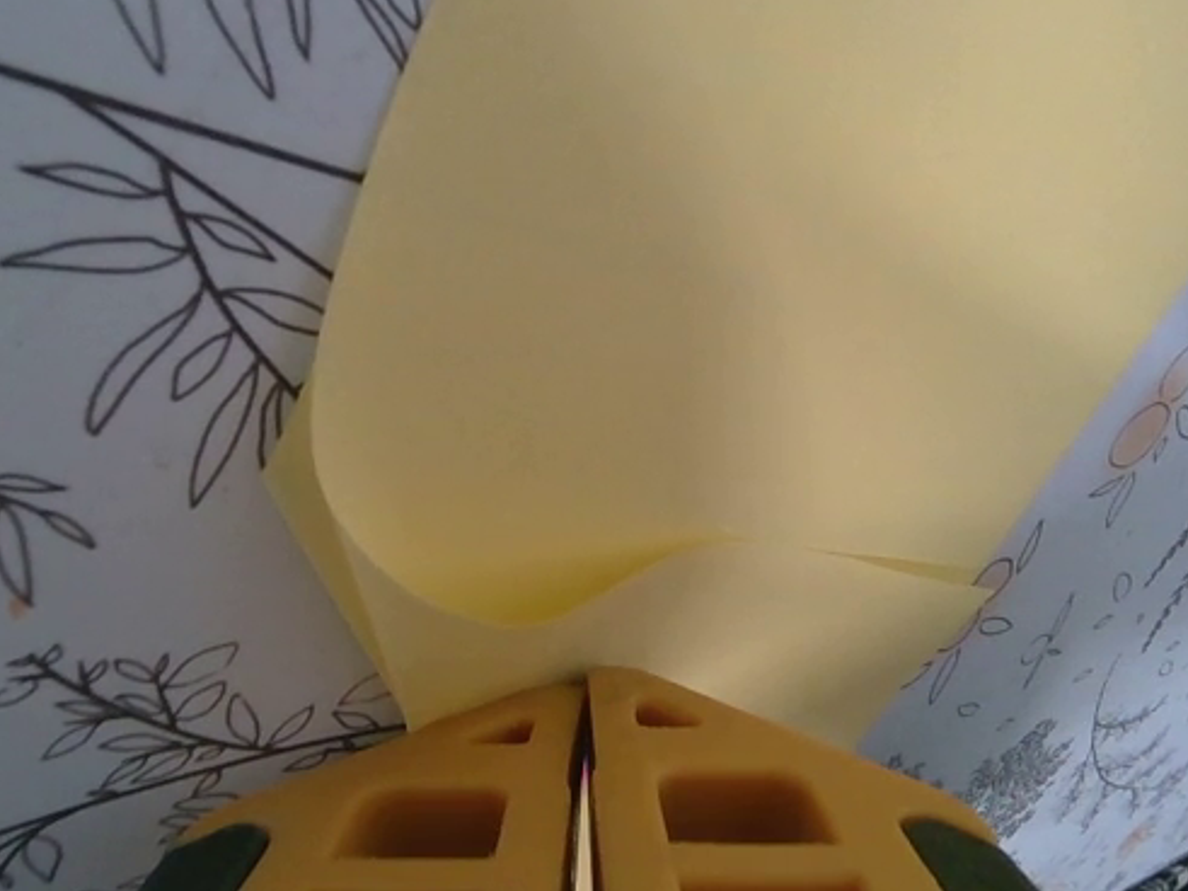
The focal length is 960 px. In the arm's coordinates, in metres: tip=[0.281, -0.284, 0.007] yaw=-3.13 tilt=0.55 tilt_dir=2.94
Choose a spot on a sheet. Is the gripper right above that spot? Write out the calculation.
Sheet: at (768, 219)
Spot straight below the gripper: (576, 714)
Offset right in the picture ≈ 0.018 m
Offset up in the picture ≈ 0.049 m
Picture right, in the arm's axes = (cos(yaw), sin(yaw)) = (cos(-3.13), sin(-3.13)) = (-1.000, -0.012)
Picture up, in the arm's axes = (-sin(yaw), cos(yaw)) = (0.012, -1.000)
Move = offset right · picture right + offset up · picture up = 0.018 · (-1.000, -0.012) + 0.049 · (0.012, -1.000) = (-0.017, -0.049) m
New position = tip + move = (0.281, -0.284) + (-0.017, -0.049) = (0.264, -0.333) m
Length of the move = √((-0.017)² + (-0.049)²) = 0.052 m
Lined up (within 0.02 m)? 0.052 ≥ 0.02, so no
